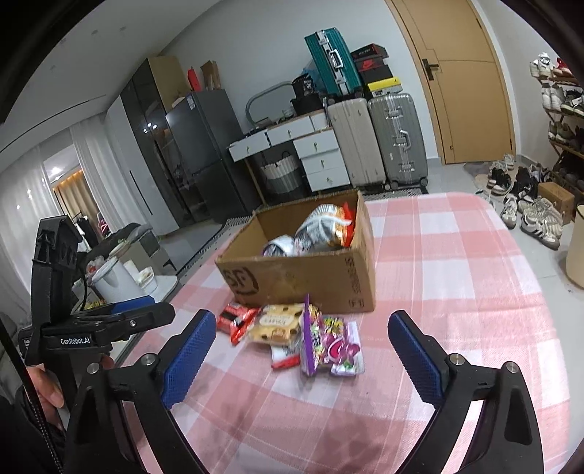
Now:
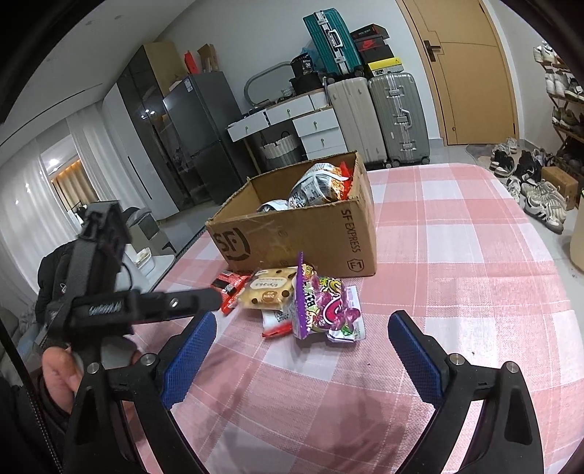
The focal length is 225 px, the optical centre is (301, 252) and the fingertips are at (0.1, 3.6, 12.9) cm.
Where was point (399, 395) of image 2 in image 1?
[393, 420]
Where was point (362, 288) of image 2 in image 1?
[362, 324]
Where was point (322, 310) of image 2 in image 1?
[326, 348]
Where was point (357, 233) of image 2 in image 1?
[358, 277]
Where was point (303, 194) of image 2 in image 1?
[309, 237]
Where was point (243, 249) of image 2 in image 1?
[251, 286]
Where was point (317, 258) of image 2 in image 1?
[321, 296]
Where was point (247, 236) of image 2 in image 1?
[255, 275]
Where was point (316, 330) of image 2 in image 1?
[322, 366]
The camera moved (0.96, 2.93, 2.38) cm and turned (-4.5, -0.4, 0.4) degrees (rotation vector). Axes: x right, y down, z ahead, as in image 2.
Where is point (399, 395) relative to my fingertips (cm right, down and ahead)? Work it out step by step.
In image 1: (393, 420)
Lens distortion: too large to triangulate
Depth by eye ≈ 15.2 cm
Right of the camera ≈ 8.5 cm
Down from the camera ≈ 12.5 cm
Offset = (right, down, depth) - fingertips = (8.5, 12.5, 15.2) - (0.1, 3.6, 12.9) = (8.4, 8.9, 2.3) cm
If I closed now, would that point be between the fingertips? no
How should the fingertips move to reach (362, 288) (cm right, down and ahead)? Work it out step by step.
In image 1: (362, 324)
Lens distortion: too large to triangulate
Depth by eye ≈ 26.6 cm
Right of the camera ≈ 7.5 cm
Down from the camera ≈ 4.5 cm
Offset = (right, down, depth) - fingertips = (7.5, 4.5, 26.6) - (0.1, 3.6, 12.9) = (7.4, 0.9, 13.7) cm
If I closed now, would that point be between the fingertips? no
